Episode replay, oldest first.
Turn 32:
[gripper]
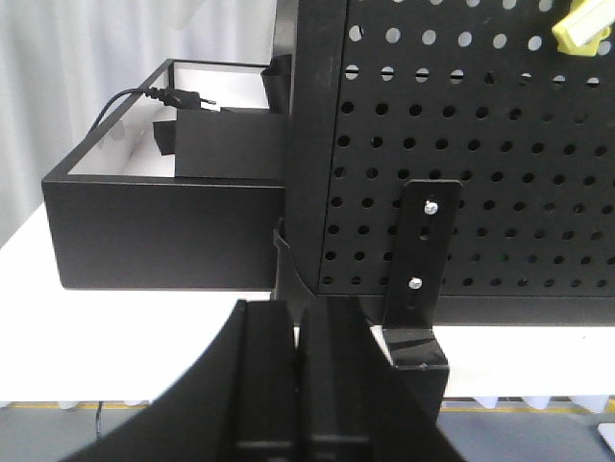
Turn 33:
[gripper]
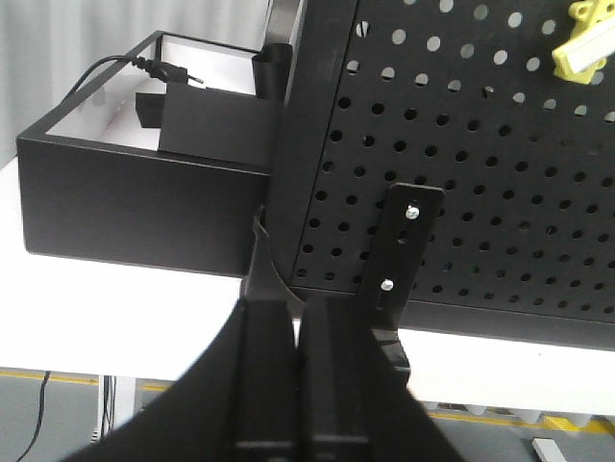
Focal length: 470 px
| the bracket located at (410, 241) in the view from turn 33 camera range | 253 millimeters |
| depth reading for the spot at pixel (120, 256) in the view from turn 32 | 286 millimeters |
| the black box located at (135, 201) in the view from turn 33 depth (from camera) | 271 millimeters |
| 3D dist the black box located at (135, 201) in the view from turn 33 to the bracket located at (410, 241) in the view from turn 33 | 155 millimeters |
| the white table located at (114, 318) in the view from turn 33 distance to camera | 253 millimeters |
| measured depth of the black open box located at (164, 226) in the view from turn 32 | 279 millimeters |
